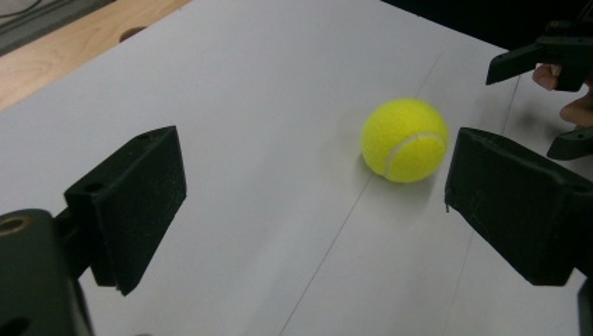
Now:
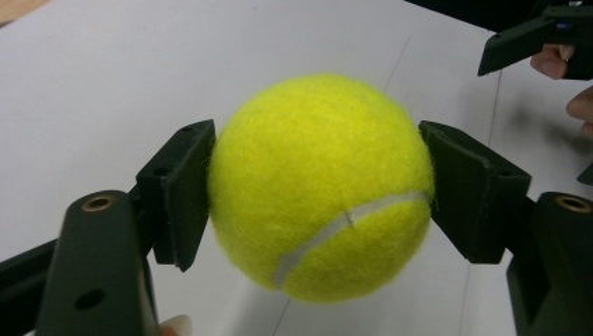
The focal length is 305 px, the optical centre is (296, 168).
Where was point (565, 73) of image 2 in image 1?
[556, 85]
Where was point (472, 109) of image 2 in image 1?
[487, 111]
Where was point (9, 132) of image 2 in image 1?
[156, 102]
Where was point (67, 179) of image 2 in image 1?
[196, 135]
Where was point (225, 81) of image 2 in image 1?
[298, 78]
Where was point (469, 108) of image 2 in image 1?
[485, 110]
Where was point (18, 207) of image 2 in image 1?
hidden
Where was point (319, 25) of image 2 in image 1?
[368, 41]
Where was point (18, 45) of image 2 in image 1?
[155, 46]
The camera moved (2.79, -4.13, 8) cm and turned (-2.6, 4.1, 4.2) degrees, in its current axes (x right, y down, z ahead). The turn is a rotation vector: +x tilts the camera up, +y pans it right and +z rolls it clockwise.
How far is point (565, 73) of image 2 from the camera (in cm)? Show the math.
In image 1: (556, 85)
Lens distortion: small
Corrected for the turn = (556, 85) rotated by (2.6, -4.1, -4.2) degrees = (517, 58)
Disparity in x = 517 − 565 = -48 px
Pixels from centre = 517 − 296 = 221 px
Depth = (focal length × move right − pixels from centre × move ahead) ÷ disparity = (305 × 2.79 − 221 × 8) ÷ (-48) = (850.95 − 1768) ÷ (-48) = -917.05 ÷ (-48) = 19.1 cm
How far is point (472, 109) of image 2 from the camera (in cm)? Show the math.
In image 1: (487, 111)
Lens distortion: small
Corrected for the turn = (487, 111) rotated by (2.6, -4.1, -4.2) degrees = (455, 86)
Disparity in y = 86 − 109 = -23 px
Pixels from centre = 86 − 168 = -82 px
Depth = (focal length × move down − pixels from centre × move ahead) ÷ disparity = (305 × (-4.13) − (-82) × 8) ÷ (-23) = (-1259.65 − (-656)) ÷ (-23) = -603.65 ÷ (-23) = 26.2 cm
